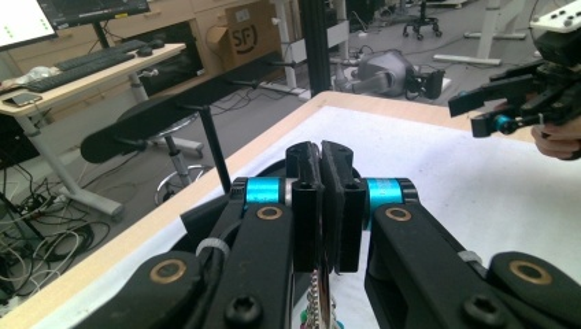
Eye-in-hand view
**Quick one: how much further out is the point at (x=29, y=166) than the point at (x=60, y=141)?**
0.56 m

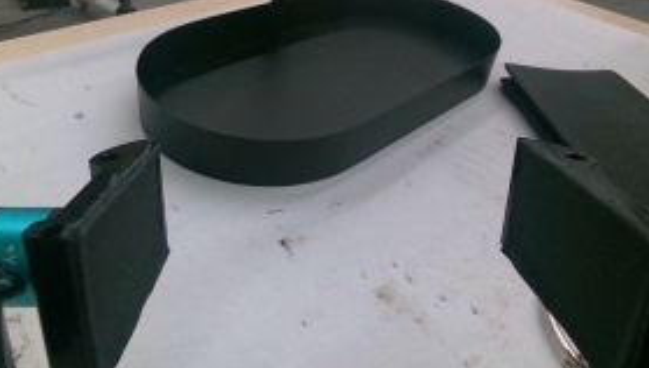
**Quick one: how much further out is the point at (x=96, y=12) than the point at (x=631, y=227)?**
1.80 m

